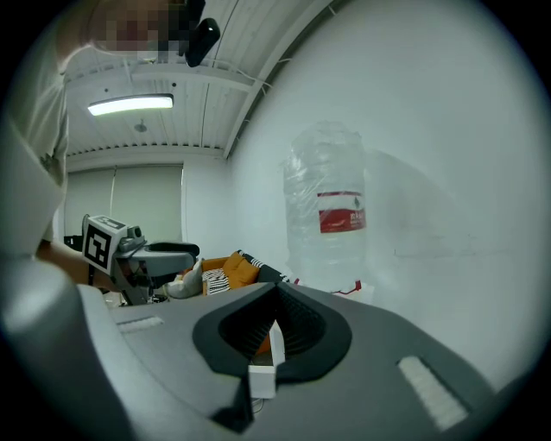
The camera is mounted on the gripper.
Prompt: distance from camera to the point at (207, 236), in meters? Round it. Return JSON.
Response: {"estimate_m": 2.6}

Prompt: Quick sanity check: the point at (332, 206) more than 0.6 meters out from the camera? Return JSON.
Response: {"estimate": false}

Prompt: Give the depth of the point at (383, 291) relative to the camera. (in meters) Round it. Return JSON.
Response: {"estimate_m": 0.4}

Prompt: How far would I have to move to get from the point at (383, 291) to the point at (180, 133) in a straight line, in meters? Round it. Return JSON.
Response: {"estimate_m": 3.3}

Prompt: Measured from the camera, is the point at (188, 111) farther than the point at (180, 133)? Return JSON.
Response: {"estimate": false}

Prompt: Is it the case that the point at (255, 193) lies farther from the camera than the point at (191, 189)? Return JSON.
Response: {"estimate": false}

Prompt: Compute the norm of the vector from the point at (188, 111) to the point at (191, 189). (in meters) Round it. Return JSON.
Response: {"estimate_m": 1.5}

Prompt: Now find how far the point at (255, 193) is from the point at (332, 206). (in meters) Round it. Return JSON.
Response: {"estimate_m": 1.4}

